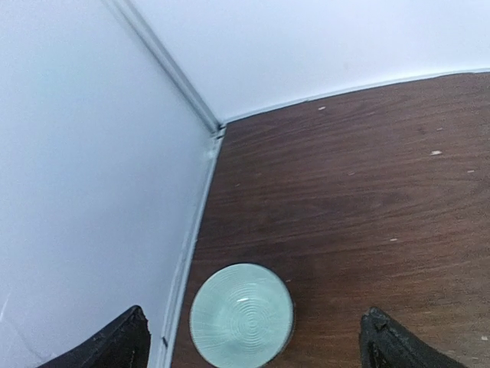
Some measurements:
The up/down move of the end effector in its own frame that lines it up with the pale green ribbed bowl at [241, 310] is 13.5 centimeters down.
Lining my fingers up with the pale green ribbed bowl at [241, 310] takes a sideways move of 1.3 centimeters left.
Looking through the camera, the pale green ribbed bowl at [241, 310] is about 25.6 centimeters away.
